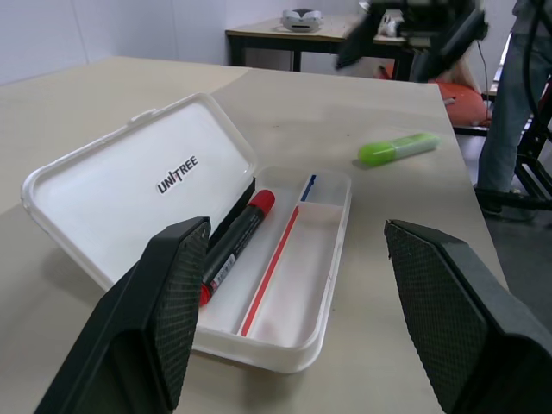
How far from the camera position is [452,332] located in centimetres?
6.7

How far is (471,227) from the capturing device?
27.3cm

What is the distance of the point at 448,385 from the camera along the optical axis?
6.8 cm

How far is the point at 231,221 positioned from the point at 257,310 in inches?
3.19

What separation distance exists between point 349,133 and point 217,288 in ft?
1.00

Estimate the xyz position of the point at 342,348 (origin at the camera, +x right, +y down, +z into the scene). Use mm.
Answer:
(35, 74, 178)

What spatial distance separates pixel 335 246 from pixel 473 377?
16.6cm

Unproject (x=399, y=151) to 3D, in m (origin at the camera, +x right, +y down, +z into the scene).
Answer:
(0.135, -0.062, 0.370)

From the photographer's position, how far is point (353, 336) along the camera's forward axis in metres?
0.18

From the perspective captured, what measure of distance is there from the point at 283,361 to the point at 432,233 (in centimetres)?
10.4

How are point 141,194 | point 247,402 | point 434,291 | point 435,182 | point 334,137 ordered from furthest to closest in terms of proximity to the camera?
point 334,137 → point 435,182 → point 141,194 → point 247,402 → point 434,291

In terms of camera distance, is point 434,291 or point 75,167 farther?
point 75,167

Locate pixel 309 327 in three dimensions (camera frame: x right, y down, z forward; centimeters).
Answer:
(1.8, 6.5, 18.7)

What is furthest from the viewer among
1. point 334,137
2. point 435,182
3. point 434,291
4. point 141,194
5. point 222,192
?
point 334,137

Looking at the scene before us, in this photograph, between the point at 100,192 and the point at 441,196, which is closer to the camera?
the point at 100,192

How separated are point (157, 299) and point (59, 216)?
4.82 inches

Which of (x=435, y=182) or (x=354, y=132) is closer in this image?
(x=435, y=182)

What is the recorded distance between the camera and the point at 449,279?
2.69 inches

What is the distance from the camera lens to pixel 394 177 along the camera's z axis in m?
0.34

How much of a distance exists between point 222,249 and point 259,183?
111 mm

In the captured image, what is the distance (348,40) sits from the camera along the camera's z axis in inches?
11.20

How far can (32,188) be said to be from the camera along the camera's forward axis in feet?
0.49

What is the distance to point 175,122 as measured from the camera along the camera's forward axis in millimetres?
247
